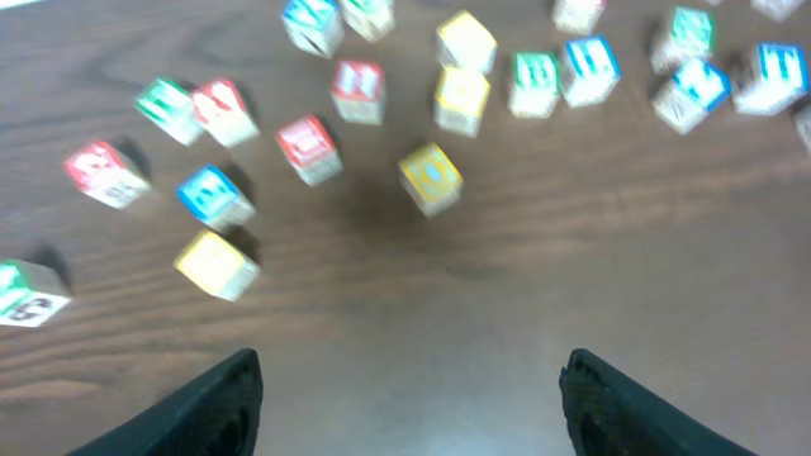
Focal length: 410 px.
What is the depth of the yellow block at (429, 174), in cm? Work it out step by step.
Actual span ≈ 2.9 cm
Edge pixels: (414, 186), (449, 161)
Span in pixels = √((449 - 414)² + (186 - 161)²) = 43 px
Distance = focal length × actual span / span in pixels = 410 × 2.9 / 43 = 27.7 cm
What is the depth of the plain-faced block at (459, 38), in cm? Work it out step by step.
Actual span ≈ 4.3 cm
Edge pixels: (439, 34), (496, 47)
Span in pixels = √((496 - 439)² + (47 - 34)²) = 58 px
Distance = focal length × actual span / span in pixels = 410 × 4.3 / 58 = 30.4 cm
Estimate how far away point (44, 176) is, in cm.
31.3
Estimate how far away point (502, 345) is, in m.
0.267
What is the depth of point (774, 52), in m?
0.291
